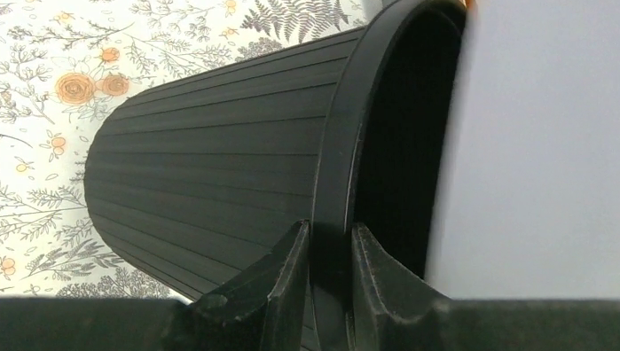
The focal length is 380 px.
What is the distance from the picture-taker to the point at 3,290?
15.15 inches

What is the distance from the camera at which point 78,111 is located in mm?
441

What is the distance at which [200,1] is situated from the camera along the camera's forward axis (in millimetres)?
508

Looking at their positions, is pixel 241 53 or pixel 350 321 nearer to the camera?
pixel 350 321

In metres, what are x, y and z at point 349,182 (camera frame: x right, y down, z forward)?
(0.014, 0.002, 0.137)

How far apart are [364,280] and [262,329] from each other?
1.37 inches

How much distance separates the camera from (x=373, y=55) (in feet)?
0.478

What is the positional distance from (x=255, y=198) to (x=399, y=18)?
0.103m

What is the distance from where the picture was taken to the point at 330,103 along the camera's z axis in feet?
0.488

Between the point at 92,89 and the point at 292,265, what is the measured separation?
44.3cm

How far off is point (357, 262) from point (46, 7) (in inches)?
20.63

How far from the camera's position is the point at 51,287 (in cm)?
39.4

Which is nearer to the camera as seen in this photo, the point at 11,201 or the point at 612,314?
the point at 612,314

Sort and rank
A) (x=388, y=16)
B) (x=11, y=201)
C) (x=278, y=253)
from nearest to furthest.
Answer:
(x=278, y=253), (x=388, y=16), (x=11, y=201)

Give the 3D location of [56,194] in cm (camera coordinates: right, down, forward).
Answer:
(-26.5, 2.0, 41.5)

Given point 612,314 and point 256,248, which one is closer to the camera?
point 612,314

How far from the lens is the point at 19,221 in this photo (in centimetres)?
40.2

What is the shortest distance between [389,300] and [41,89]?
0.493 meters

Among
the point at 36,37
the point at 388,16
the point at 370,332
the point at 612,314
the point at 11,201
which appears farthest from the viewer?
the point at 36,37

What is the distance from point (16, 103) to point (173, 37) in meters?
0.183

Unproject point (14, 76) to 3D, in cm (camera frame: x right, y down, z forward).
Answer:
(-32.0, -10.7, 43.5)

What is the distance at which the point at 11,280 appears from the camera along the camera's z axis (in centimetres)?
38.8

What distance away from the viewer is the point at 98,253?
0.410 m
